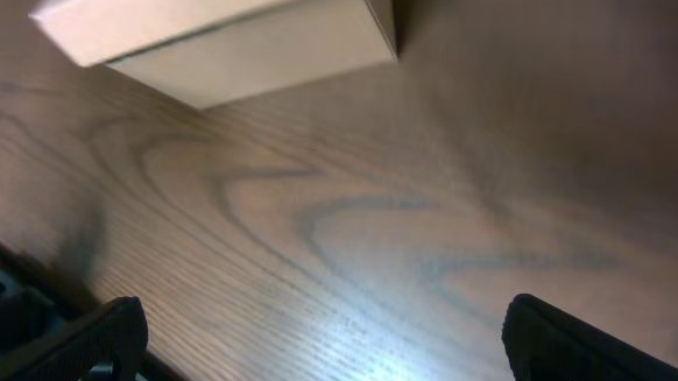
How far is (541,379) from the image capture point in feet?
0.27

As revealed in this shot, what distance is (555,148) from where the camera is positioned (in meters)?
0.24

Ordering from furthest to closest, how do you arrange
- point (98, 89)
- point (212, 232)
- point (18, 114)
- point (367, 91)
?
point (18, 114)
point (98, 89)
point (212, 232)
point (367, 91)

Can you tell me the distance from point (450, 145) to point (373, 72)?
8.3 centimetres

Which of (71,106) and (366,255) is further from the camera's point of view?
(71,106)

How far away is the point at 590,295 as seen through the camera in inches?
8.69

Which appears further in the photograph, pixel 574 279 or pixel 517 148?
pixel 517 148

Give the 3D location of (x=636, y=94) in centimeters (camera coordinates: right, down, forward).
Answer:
(17.5, -5.6, 22.7)

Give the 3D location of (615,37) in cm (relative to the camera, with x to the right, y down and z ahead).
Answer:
(16.9, -9.4, 23.6)

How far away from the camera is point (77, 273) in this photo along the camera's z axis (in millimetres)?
381

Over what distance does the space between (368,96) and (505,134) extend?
0.10 metres

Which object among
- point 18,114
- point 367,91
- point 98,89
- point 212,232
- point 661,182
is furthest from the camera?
point 18,114

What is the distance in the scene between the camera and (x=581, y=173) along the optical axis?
0.23m

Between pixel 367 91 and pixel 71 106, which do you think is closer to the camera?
pixel 367 91

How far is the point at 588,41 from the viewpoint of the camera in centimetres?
24.1

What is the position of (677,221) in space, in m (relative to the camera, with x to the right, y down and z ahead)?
(0.183, 0.017, 0.212)

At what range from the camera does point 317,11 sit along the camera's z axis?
0.22 m

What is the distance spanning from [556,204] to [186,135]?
1.009 feet

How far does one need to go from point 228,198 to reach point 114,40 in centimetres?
14.7

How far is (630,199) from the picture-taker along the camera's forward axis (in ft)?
0.72

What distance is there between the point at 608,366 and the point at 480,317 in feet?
0.61

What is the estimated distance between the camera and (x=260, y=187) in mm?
314

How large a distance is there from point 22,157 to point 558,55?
578 mm
